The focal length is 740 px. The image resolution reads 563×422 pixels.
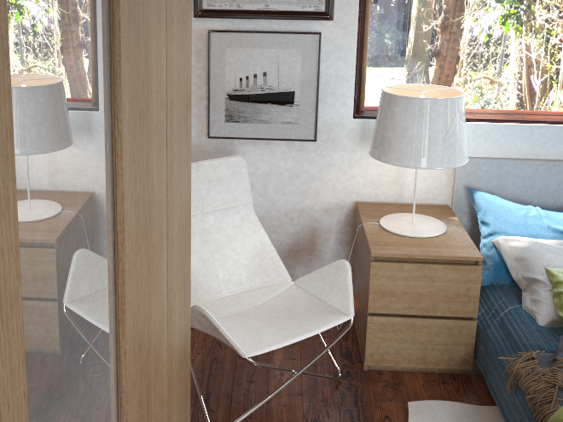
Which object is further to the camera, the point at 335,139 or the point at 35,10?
the point at 335,139

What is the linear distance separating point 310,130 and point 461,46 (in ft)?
2.63

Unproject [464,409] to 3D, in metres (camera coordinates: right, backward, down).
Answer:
(0.67, -2.89, 0.72)

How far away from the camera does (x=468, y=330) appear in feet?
10.0

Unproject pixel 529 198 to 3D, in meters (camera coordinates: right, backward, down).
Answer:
(1.13, -3.51, -0.07)

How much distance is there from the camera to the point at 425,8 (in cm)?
339

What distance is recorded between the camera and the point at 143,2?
1.20 m

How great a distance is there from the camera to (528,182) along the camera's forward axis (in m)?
3.48

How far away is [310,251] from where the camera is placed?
3.64 meters

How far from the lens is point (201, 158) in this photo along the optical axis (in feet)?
11.4

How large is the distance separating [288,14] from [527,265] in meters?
1.44

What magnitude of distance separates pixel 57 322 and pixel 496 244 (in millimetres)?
2632

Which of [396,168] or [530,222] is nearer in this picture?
[530,222]

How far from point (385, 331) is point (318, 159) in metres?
0.86

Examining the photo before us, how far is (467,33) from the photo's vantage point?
3.43 meters

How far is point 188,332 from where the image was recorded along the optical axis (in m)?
2.11

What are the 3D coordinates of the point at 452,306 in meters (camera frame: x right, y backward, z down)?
(0.66, -3.03, 0.37)

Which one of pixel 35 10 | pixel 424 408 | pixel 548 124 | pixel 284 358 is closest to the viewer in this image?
pixel 35 10

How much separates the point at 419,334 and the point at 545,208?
89 centimetres

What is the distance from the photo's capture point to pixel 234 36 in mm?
3250

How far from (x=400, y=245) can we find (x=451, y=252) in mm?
196

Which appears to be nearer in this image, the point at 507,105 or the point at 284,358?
the point at 284,358

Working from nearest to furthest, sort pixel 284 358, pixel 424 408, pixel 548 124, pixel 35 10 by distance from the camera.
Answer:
pixel 35 10
pixel 424 408
pixel 284 358
pixel 548 124
